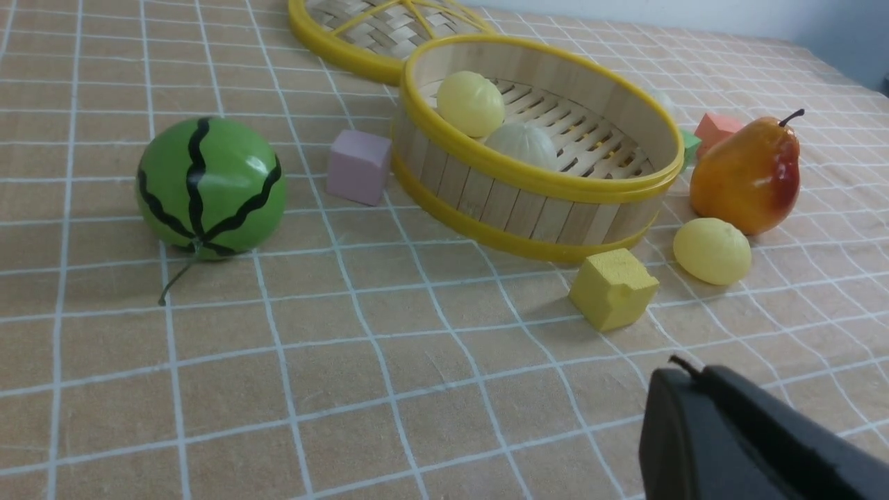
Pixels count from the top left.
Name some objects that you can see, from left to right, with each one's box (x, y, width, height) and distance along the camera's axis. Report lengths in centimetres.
1. green watermelon: [135, 117, 150, 143], 31.4 cm
2. round wooden basket: [288, 0, 206, 86], 58.5 cm
3. purple cube: [326, 129, 66, 77], 41.3 cm
4. round wooden basket: [392, 34, 291, 228], 51.8 cm
5. pale yellow ball: [436, 71, 70, 67], 46.0 cm
6. yellow cube: [569, 249, 90, 82], 37.6 cm
7. pale yellow ball: [673, 218, 79, 68], 44.1 cm
8. green block: [680, 129, 21, 45], 55.8 cm
9. red pear: [690, 109, 114, 126], 47.6 cm
10. red cube: [695, 112, 49, 48], 59.3 cm

